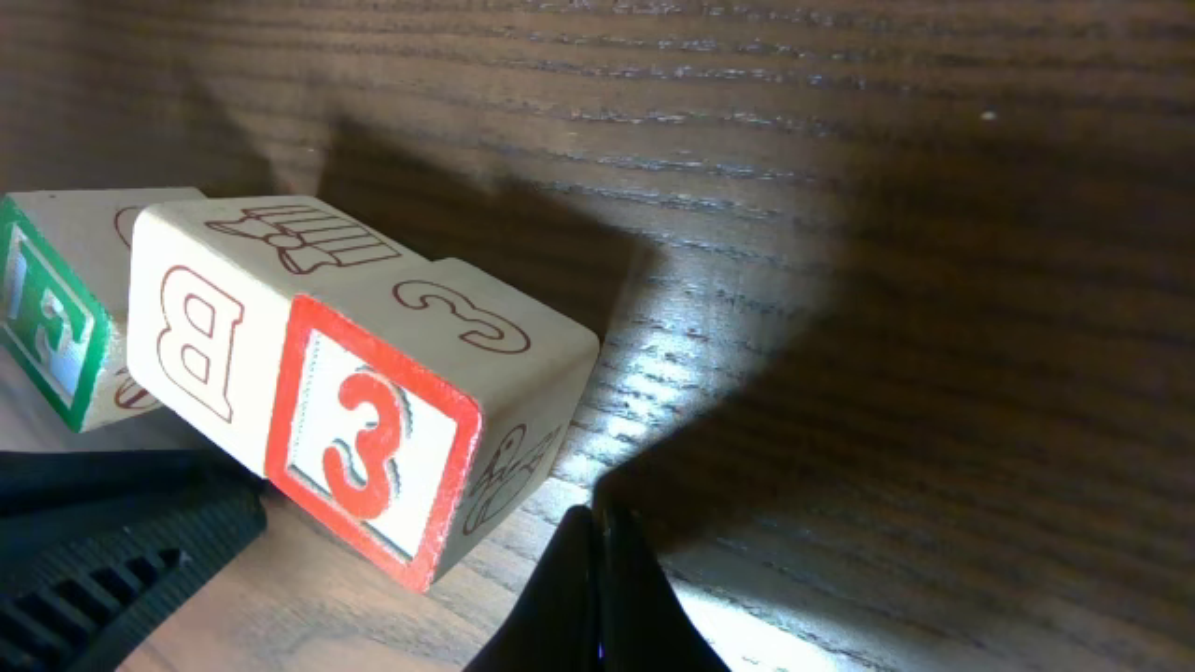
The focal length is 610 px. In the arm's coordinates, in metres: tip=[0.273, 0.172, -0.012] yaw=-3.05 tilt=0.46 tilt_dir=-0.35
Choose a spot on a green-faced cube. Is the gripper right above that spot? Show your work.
Green-faced cube: pixel (64, 226)
Spot straight below the gripper: (600, 542)
Error right in the picture ≈ -0.086 m
Error up in the picture ≈ 0.049 m
Picture right, in the arm's axes = (cos(yaw), sin(yaw)) = (cos(-3.05), sin(-3.05)) = (-0.996, -0.091)
Picture up, in the arm's axes = (-sin(yaw), cos(yaw)) = (0.091, -0.996)
Move = error right × picture right + error up × picture up = -0.086 × (-0.996, -0.091) + 0.049 × (0.091, -0.996) = (0.090, -0.041) m
New position = tip + move = (0.273, 0.172) + (0.090, -0.041) = (0.363, 0.131) m
Length of the move = √(0.090² + (-0.041)²) = 0.099 m
Lined up (within 0.02 m)? 0.099 ≥ 0.02, so no
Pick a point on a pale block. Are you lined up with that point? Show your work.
Pale block: pixel (230, 252)
Spot straight below the gripper: (600, 542)
Error right in the picture ≈ -0.040 m
Error up in the picture ≈ 0.048 m
Picture right, in the arm's axes = (cos(yaw), sin(yaw)) = (cos(-3.05), sin(-3.05)) = (-0.996, -0.091)
Picture up, in the arm's axes = (-sin(yaw), cos(yaw)) = (0.091, -0.996)
Move = error right × picture right + error up × picture up = -0.040 × (-0.996, -0.091) + 0.048 × (0.091, -0.996) = (0.044, -0.044) m
New position = tip + move = (0.273, 0.172) + (0.044, -0.044) = (0.317, 0.128) m
Length of the move = √(0.044² + (-0.044)²) = 0.062 m
Lined up (within 0.02 m)? 0.062 ≥ 0.02, so no
